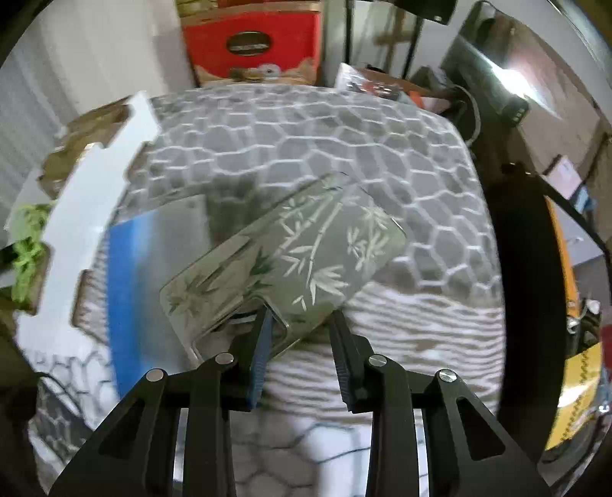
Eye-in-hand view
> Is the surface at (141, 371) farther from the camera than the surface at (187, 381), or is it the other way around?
the surface at (141, 371)
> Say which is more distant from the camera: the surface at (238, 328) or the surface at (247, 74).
the surface at (247, 74)
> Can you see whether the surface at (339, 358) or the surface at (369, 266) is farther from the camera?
the surface at (369, 266)
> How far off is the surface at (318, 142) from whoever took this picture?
190 millimeters
